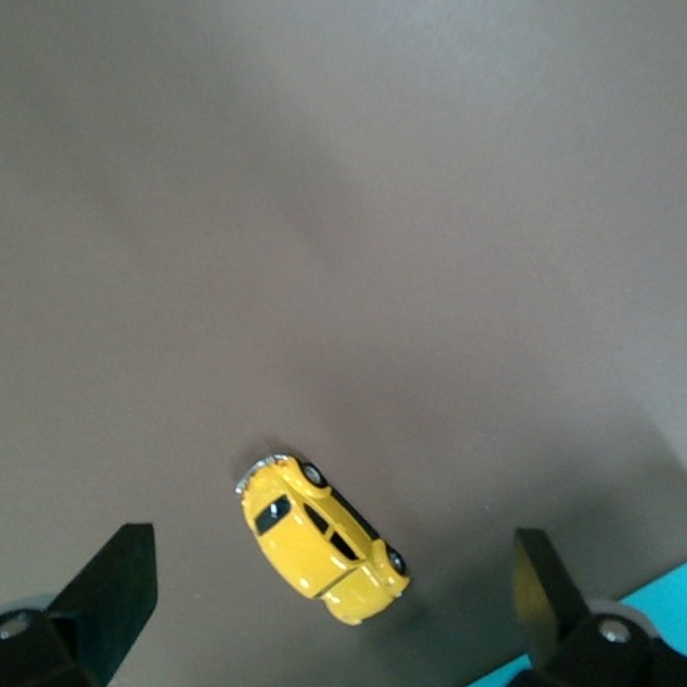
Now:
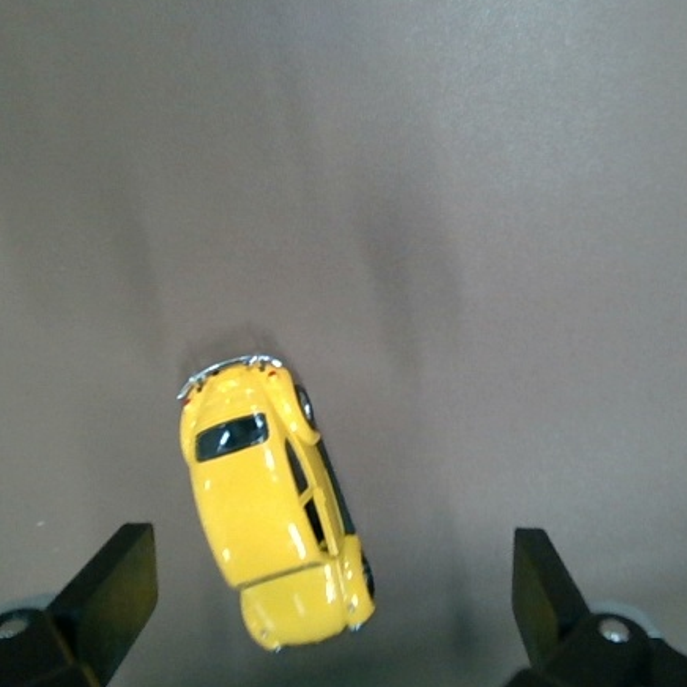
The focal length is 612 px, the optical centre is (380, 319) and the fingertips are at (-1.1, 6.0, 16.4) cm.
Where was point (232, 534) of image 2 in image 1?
[297, 570]
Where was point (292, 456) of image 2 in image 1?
[311, 512]
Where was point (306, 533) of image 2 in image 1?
[337, 554]
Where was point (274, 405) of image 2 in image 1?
[290, 485]
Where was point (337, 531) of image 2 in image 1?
[364, 542]
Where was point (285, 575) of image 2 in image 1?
[339, 581]
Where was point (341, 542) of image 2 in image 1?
[368, 548]
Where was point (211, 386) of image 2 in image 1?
[252, 485]
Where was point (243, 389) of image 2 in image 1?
[270, 482]
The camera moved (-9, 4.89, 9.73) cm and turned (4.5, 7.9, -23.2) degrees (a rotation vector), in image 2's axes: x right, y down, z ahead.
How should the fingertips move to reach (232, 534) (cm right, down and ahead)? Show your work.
Match in image 1: (297, 570)
Lens distortion: small
Without the rotation = (297, 570) rotated by (-4.5, -7.9, 23.2) degrees = (96, 563)
Parallax in x = 96 − 232 = -136 px
Pixels from centre = 96 − 380 = -284 px
Depth = (focal length × move right − pixels from centre × move ahead) / parallax = (612 × (-9) − (-284) × 9.73) / (-136) = (-5508 − (-2763.32)) / (-136) = -2744.68 / (-136) = 20.2 cm
Right of the camera = (x − centre x) × depth / focal length = (232 − 380) × 20.2 / 612 = -4.9 cm
Down from the camera = (y − centre y) × depth / focal length = (534 − 319) × 20.2 / 612 = 7.1 cm
From the fingertips = (right, down, depth) − fingertips = (-4.9, 7.1, 20.2) − (-1.1, 6.0, 16.4) = (-3.8, 1.1, 3.8) cm
Would closing now pinch that exact spot? no
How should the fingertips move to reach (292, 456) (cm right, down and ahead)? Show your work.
Match in image 1: (311, 512)
Lens distortion: small
Without the rotation = (311, 512) rotated by (-4.5, -7.9, 23.2) degrees = (137, 509)
Parallax in x = 137 − 292 = -155 px
Pixels from centre = 137 − 380 = -243 px
Depth = (focal length × move right − pixels from centre × move ahead) / parallax = (612 × (-9) − (-243) × 9.73) / (-155) = (-5508 − (-2364.39)) / (-155) = -3143.61 / (-155) = 20.3 cm
Right of the camera = (x − centre x) × depth / focal length = (292 − 380) × 20.3 / 612 = -2.9 cm
Down from the camera = (y − centre y) × depth / focal length = (456 − 319) × 20.3 / 612 = 4.5 cm
From the fingertips = (right, down, depth) − fingertips = (-2.9, 4.5, 20.3) − (-1.1, 6.0, 16.4) = (-1.8, -1.5, 3.9) cm
Would closing now pinch that exact spot? no
